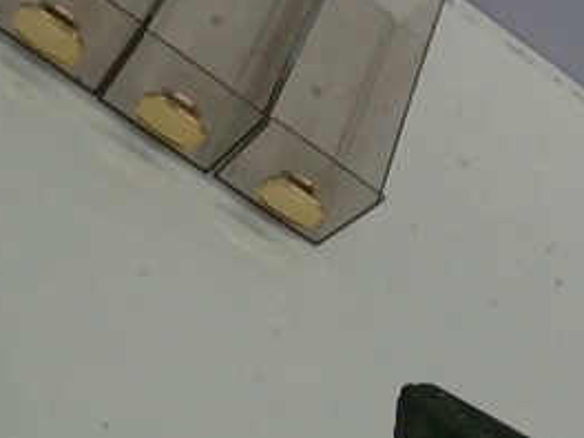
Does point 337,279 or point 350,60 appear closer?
point 337,279

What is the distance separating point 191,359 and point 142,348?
0.092ft

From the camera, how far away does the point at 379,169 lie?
51.0 centimetres

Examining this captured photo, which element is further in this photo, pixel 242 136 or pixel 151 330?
pixel 242 136

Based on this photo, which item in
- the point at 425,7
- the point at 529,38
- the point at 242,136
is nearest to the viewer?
the point at 242,136

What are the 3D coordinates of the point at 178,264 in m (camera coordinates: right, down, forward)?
(-0.062, 0.025, 0.469)

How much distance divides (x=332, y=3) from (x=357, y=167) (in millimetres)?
161

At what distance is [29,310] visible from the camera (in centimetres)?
40.9

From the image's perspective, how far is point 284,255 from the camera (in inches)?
20.16

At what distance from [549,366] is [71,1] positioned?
38.4 cm

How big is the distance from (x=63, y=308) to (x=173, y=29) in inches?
8.18

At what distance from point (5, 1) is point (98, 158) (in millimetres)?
95

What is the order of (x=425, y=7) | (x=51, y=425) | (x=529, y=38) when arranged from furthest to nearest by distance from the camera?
(x=529, y=38) → (x=425, y=7) → (x=51, y=425)

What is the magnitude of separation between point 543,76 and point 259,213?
0.33 metres

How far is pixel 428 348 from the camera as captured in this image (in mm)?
543

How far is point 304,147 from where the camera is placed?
1.535 feet

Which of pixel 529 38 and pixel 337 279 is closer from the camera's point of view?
pixel 337 279

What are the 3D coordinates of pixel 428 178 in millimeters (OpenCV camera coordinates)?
(90, -26, 612)

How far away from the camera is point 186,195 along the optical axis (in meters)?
0.49

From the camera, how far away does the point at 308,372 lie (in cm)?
48.4

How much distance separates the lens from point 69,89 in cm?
48.0

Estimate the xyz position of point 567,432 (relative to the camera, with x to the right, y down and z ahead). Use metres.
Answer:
(0.177, 0.139, 0.577)

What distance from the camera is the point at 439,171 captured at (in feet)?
2.04
